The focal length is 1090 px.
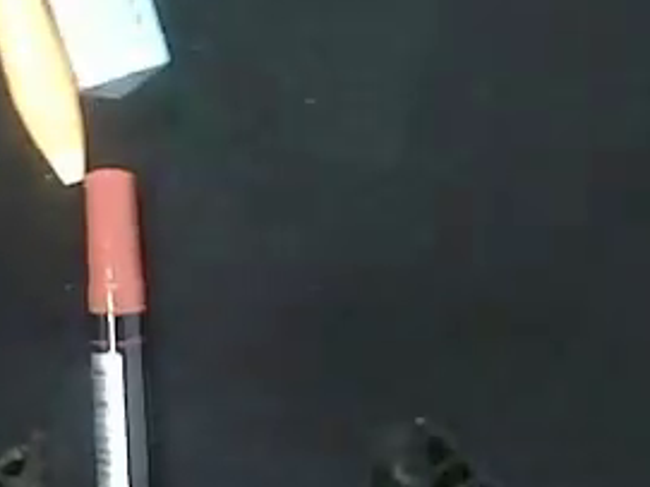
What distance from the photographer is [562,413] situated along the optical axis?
23.3 cm

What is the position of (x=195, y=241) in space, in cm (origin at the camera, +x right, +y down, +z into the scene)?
(-2.4, -0.1, 20.6)

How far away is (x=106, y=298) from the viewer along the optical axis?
193 mm

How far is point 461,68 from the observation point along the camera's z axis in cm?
22.4

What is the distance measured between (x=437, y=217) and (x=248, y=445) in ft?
0.19

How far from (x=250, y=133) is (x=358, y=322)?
4.3cm

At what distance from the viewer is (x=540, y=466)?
23.2 centimetres

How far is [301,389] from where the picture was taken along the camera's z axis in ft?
0.70

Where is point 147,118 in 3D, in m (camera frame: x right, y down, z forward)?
(-0.033, -0.023, 0.203)

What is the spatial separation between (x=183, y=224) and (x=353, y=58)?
1.81 inches

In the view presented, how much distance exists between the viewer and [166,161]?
0.20m

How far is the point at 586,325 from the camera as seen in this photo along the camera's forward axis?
0.770ft

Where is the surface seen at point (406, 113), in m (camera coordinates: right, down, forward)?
(0.015, -0.025, 0.220)

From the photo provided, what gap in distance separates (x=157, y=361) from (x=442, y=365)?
58 millimetres

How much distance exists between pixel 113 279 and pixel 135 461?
1.33 inches

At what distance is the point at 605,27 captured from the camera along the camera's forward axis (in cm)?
23.4

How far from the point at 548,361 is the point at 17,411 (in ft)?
0.35

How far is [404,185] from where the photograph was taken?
0.22 meters
